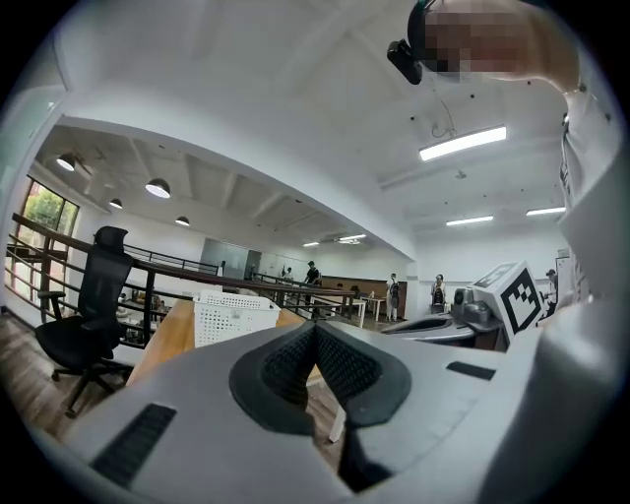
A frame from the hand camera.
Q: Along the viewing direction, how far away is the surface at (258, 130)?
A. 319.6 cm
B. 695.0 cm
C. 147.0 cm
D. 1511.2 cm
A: C. 147.0 cm
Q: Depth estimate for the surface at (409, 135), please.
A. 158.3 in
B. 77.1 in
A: B. 77.1 in
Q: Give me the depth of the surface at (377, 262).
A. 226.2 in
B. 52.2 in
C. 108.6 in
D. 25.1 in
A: A. 226.2 in
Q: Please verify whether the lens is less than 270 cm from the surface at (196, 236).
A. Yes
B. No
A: B. No
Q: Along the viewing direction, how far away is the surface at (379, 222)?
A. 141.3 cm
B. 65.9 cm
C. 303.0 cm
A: C. 303.0 cm
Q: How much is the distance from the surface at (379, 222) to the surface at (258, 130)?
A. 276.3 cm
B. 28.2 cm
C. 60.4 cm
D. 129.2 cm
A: A. 276.3 cm
